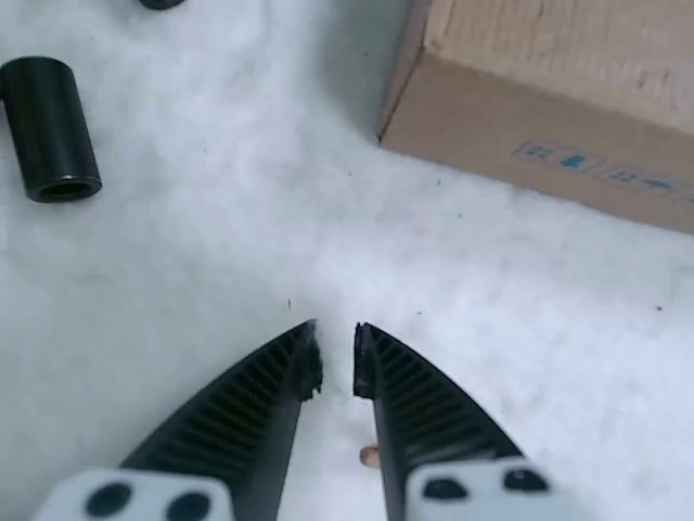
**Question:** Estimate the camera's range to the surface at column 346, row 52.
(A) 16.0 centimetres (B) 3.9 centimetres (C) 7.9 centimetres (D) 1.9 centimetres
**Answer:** (A)

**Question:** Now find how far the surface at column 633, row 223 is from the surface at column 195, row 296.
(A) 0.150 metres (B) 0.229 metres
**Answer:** (A)

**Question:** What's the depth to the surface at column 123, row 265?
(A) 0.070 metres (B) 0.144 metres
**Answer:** (B)

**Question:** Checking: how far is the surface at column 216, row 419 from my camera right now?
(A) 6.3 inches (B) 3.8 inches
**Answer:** (B)

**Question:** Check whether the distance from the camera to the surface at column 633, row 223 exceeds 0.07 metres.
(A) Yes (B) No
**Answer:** (A)

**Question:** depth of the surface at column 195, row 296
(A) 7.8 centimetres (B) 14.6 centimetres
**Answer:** (B)

